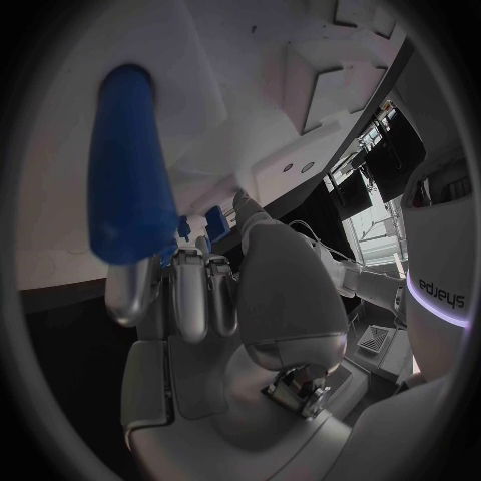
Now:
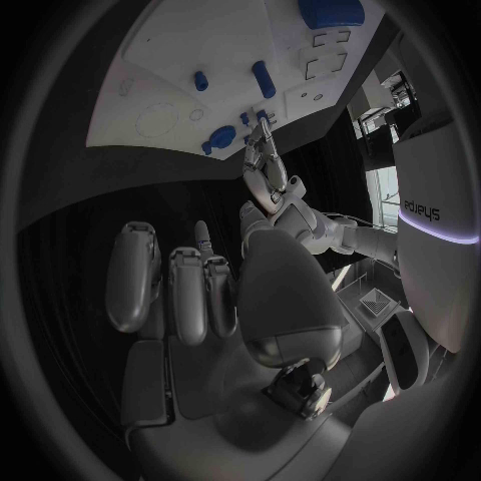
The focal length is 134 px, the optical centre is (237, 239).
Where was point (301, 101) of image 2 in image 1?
[280, 179]
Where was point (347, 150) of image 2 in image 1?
[321, 208]
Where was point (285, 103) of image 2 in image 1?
[256, 187]
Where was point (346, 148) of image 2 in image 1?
[320, 206]
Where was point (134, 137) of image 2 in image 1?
out of view
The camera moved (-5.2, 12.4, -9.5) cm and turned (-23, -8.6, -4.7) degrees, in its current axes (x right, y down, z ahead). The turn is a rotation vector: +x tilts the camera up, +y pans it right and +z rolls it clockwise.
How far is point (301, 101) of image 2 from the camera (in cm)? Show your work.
In image 1: (280, 179)
Lens distortion: too large to triangulate
Depth ≈ 21.3 cm
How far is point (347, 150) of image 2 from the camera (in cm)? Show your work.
In image 1: (321, 208)
Lens distortion: too large to triangulate
Depth ≈ 109.0 cm
